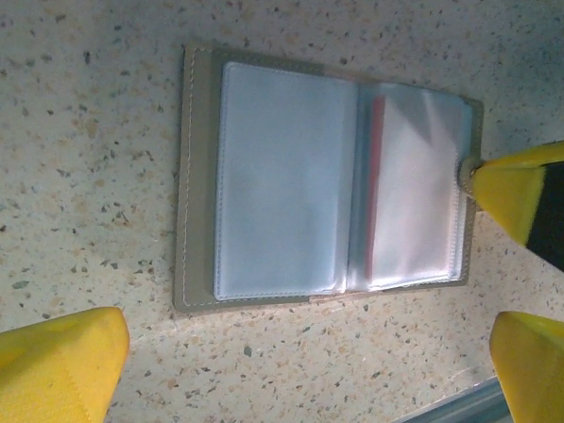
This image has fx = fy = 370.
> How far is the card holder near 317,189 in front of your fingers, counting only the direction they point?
77 millimetres.
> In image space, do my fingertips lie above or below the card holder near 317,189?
Below.
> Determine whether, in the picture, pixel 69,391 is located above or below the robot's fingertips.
Below.
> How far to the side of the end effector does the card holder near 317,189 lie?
Right 4 millimetres.
